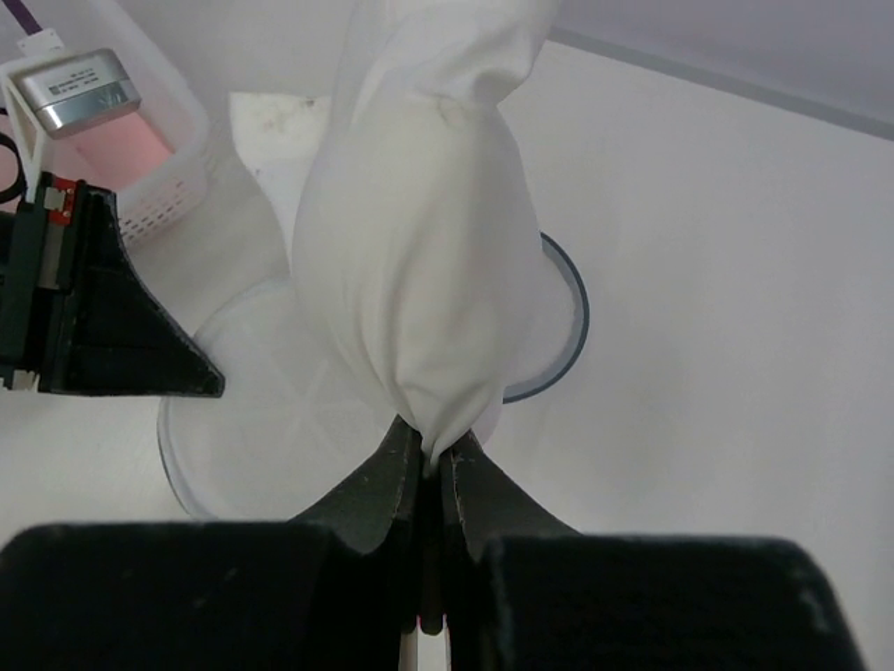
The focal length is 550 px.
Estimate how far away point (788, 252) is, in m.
0.511
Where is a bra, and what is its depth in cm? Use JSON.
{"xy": [419, 252], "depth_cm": 10.6}
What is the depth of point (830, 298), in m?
0.499
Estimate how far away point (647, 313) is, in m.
0.495
